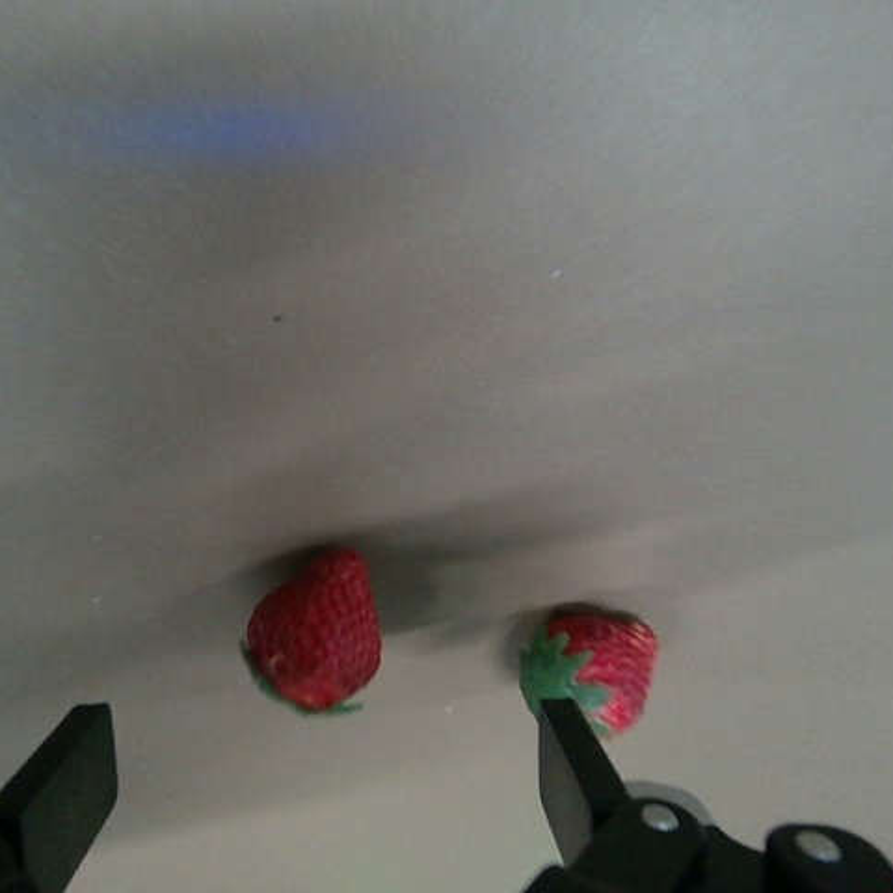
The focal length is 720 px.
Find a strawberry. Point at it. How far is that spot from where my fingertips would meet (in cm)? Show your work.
Where the fingertips would meet: pixel (327, 711), depth ~ 16.4 cm
Strawberry: pixel (315, 640), depth ~ 16.8 cm
Ahead = object depth - fingertip depth = 16.8 - 16.4 = 0.4 cm
Right of the fingertips ~ -0.3 cm
Down from the fingertips ~ -1.5 cm
Distance = sqrt(ahead**2 + right**2 + down**2) = sqrt(0.4**2 + (-0.3)**2 + (-1.5)**2) = 1.6 cm
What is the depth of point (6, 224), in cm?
13.1
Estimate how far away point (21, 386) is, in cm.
15.0
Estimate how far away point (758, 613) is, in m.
0.201
